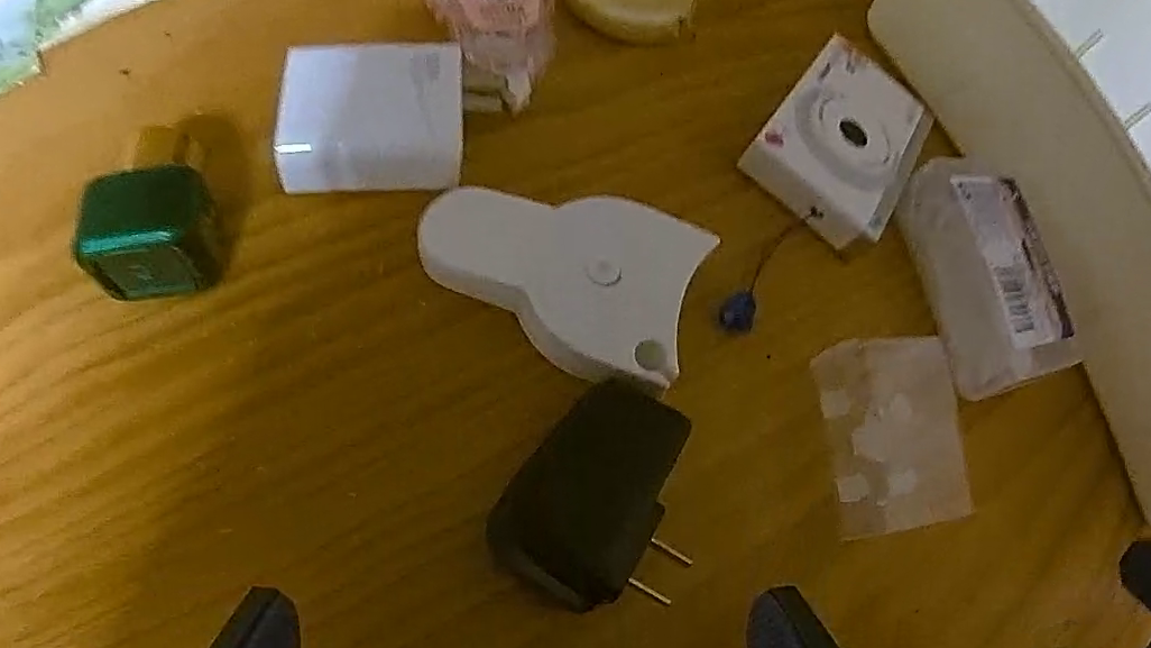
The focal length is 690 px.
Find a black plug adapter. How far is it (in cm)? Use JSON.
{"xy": [587, 494], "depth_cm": 17.1}
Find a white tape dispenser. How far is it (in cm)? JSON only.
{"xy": [572, 270], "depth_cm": 18.9}
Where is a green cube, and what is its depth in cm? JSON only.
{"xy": [144, 230], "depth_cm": 15.7}
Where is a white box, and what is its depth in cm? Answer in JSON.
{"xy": [369, 117], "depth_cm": 18.4}
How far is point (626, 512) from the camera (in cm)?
17.0
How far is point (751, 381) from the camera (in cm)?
21.1
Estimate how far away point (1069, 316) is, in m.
0.203
